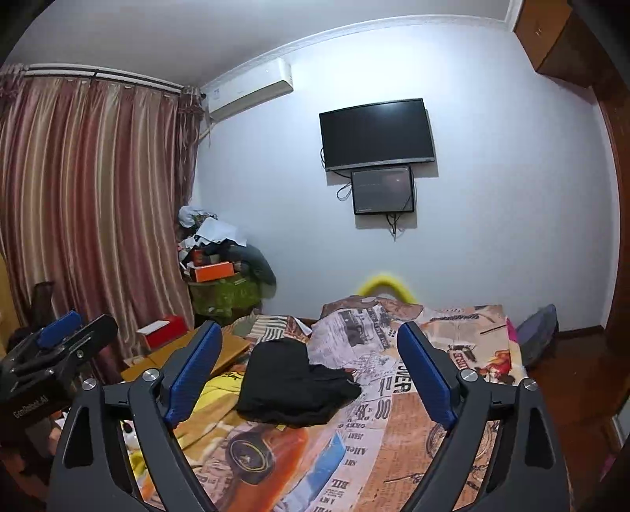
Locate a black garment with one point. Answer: 293,384
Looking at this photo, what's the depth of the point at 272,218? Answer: ~72.9 in
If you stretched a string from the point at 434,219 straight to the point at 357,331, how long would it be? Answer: ~38.7 in
